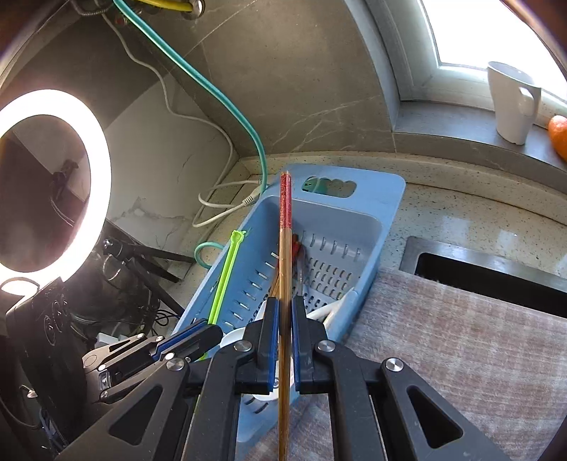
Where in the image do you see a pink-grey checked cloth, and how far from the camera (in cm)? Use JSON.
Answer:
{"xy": [461, 337], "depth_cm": 14.3}

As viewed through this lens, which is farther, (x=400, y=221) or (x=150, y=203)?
(x=150, y=203)

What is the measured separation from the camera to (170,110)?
0.322 meters

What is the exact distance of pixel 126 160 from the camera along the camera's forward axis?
294mm

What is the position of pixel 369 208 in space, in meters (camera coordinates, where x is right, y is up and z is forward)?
(0.084, 0.038, 0.207)

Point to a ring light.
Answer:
[50, 184]

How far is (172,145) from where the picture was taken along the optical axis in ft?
1.162

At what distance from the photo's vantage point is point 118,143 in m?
0.270

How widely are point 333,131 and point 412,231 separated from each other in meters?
0.190

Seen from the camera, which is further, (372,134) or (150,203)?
(150,203)

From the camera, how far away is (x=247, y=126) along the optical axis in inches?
7.80

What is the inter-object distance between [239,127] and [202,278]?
0.311 meters

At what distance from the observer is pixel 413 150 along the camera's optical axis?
9.85 inches

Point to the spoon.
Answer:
(225, 280)

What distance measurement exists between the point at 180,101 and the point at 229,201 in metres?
0.255

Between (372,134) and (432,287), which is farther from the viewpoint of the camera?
(372,134)

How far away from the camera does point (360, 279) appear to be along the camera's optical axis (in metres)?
0.176

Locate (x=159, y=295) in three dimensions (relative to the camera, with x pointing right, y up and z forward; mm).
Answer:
(-208, -81, 313)

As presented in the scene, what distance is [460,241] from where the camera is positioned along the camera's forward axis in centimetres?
21.4

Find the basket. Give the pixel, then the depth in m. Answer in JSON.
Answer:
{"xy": [386, 213], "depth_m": 0.195}

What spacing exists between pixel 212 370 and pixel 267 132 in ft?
1.319
